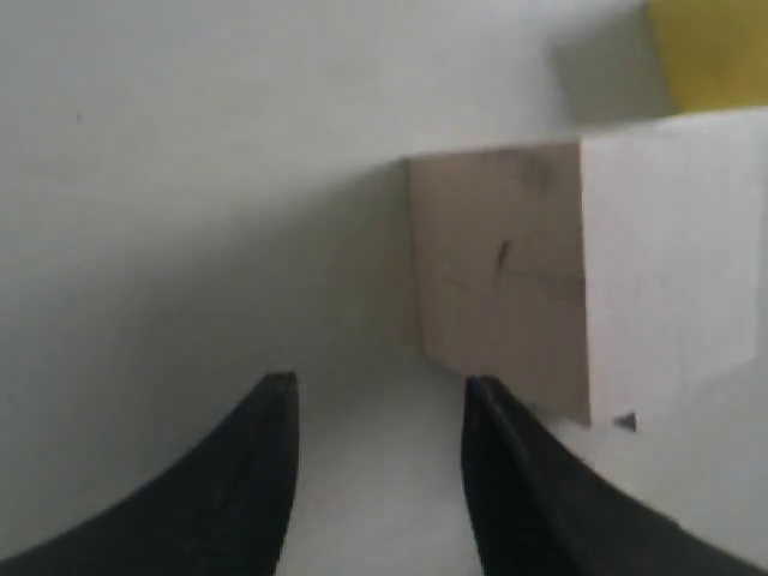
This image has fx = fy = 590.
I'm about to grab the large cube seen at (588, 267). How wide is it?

2.9 inches wide.

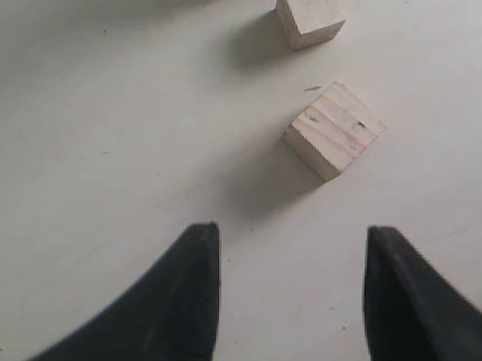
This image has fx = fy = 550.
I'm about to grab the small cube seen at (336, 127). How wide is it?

2.4 inches wide.

